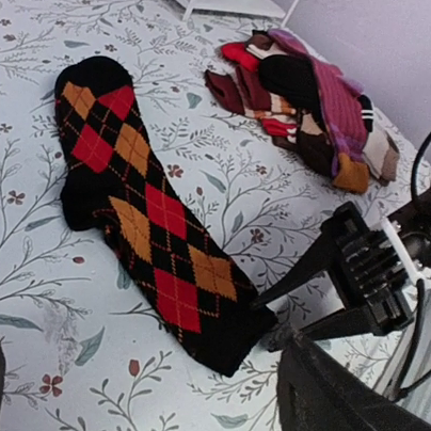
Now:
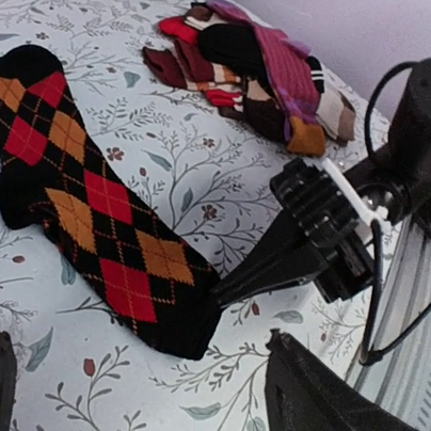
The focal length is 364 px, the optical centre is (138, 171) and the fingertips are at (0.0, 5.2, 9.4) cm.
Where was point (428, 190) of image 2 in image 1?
out of view
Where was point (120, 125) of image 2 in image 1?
[181, 144]
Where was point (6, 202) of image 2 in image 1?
[71, 204]
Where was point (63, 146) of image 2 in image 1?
[128, 158]
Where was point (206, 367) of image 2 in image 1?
[239, 380]
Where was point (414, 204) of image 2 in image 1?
out of view
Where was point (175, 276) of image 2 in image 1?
[221, 292]
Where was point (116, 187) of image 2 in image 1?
[174, 203]
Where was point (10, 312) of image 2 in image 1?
[65, 308]
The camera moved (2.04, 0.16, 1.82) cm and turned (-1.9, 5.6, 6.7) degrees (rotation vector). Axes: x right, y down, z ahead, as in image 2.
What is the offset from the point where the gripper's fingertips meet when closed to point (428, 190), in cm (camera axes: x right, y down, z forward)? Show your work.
In image 1: out of view, so can't triangulate
Depth by eye ≈ 20.3 cm
Right of the camera ≈ 20.7 cm
Down from the camera ≈ 1.4 cm
Offset = (right, down, depth) - fingertips = (20.7, 1.4, 20.3) - (0.0, 5.2, 9.4) = (20.7, -3.8, 10.9) cm
Between the fingers? no
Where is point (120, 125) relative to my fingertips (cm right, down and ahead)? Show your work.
In image 1: (181, 144)
Lens distortion: small
With the camera's turn undone = (181, 144) rotated by (1.9, -5.6, -6.7) degrees = (141, 129)
Parallax in x = 141 - 120 = 21 px
Pixels from centre = 141 - 138 = 3 px
Depth = (focal length * move right - pixels from centre * move ahead) / parallax = (364 * 2.04 - 3 * 1.82) / 21 = (742.56 - 5.46) / 21 = 737.1 / 21 = 35.1 cm
Right of the camera = (x - centre x) * depth / focal length = (120 - 138) * 35.1 / 364 = -1.7 cm
Down from the camera = (y - centre y) * depth / focal length = (125 - 171) * 35.1 / 364 = -4.4 cm
Offset = (right, down, depth) - fingertips = (-1.7, -4.4, 35.1) - (0.0, 5.2, 9.4) = (-1.7, -9.6, 25.7) cm
Between the fingers? no
